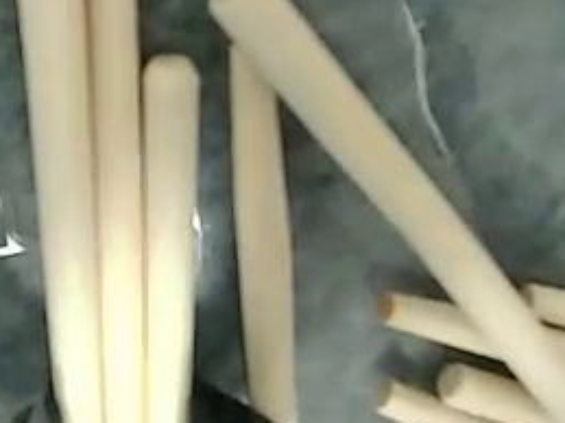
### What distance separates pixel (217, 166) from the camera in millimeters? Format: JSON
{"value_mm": 98}

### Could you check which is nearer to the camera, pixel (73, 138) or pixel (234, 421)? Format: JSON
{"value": "pixel (73, 138)"}

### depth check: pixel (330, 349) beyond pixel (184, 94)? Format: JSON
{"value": true}

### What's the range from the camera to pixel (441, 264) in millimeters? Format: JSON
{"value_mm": 108}

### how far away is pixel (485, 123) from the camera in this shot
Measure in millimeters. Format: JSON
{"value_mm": 100}

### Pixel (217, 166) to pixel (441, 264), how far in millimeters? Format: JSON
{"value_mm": 27}

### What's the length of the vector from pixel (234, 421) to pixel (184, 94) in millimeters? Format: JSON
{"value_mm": 40}

